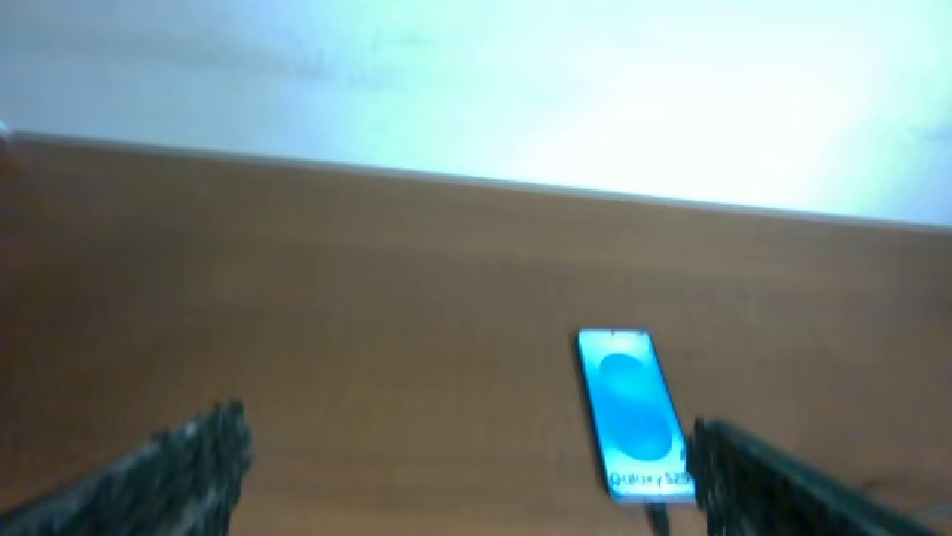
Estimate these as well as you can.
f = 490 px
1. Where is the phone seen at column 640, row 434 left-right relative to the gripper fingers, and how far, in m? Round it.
right by 0.13
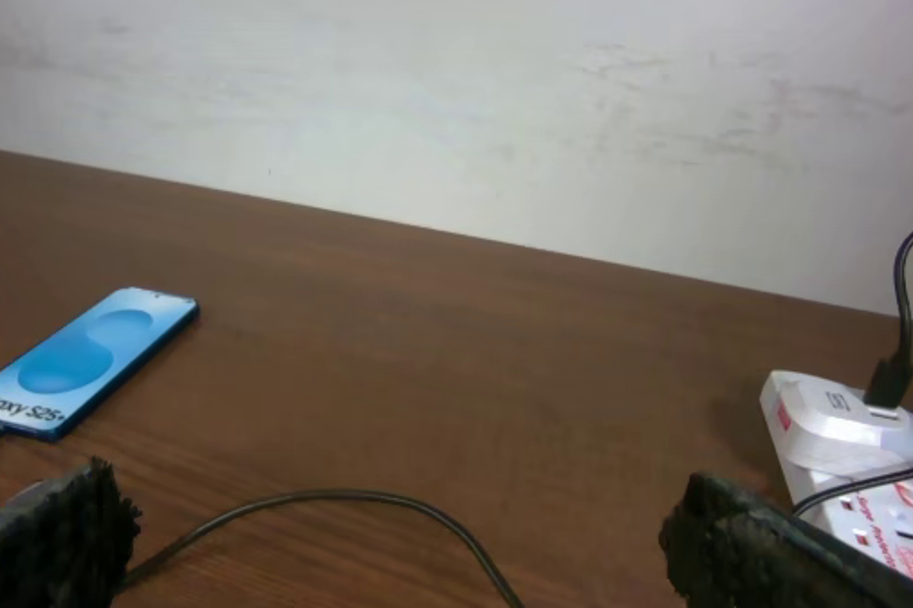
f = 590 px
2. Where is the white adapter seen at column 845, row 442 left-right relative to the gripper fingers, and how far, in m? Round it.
right by 0.23
